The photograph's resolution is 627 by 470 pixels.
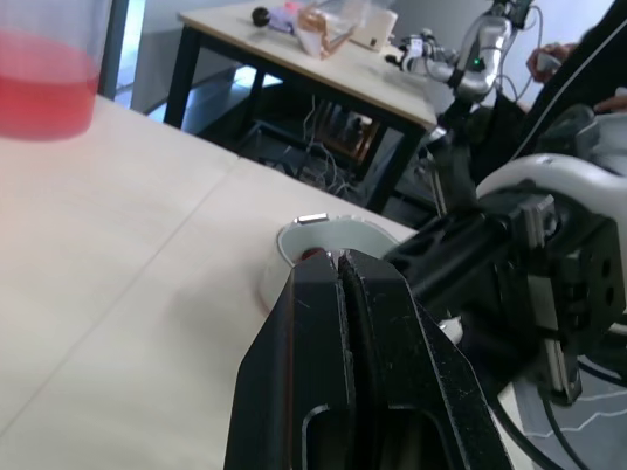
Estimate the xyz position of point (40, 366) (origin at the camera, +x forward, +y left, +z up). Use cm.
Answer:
(31.2, 19.1, -9.2)

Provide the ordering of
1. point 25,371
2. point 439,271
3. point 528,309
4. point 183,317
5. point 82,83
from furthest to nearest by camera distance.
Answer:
point 82,83
point 183,317
point 25,371
point 528,309
point 439,271

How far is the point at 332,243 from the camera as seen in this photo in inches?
19.96

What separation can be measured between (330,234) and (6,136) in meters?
0.388

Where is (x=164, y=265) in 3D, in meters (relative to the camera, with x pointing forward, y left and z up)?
(0.439, 0.144, -0.030)

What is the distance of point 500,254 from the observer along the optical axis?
0.436ft

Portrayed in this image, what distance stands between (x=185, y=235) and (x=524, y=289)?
40.1 centimetres

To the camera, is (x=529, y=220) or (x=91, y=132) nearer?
(x=529, y=220)

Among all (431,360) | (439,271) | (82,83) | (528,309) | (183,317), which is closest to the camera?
(431,360)

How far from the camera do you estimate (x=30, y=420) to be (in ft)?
0.922

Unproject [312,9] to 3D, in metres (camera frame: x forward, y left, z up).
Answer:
(1.337, 0.002, 0.660)

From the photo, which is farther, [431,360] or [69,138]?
[69,138]

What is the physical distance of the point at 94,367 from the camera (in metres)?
0.327

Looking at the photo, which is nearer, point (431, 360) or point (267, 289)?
point (431, 360)

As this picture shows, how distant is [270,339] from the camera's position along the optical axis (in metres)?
0.067

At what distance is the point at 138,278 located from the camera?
1.353 feet

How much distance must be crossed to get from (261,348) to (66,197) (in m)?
0.477

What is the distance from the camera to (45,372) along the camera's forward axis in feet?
1.016

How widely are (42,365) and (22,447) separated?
61 mm

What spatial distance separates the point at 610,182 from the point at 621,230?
1.5 cm

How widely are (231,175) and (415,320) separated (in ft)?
1.920

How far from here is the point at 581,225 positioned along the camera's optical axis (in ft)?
0.452

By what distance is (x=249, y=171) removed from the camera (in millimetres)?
667
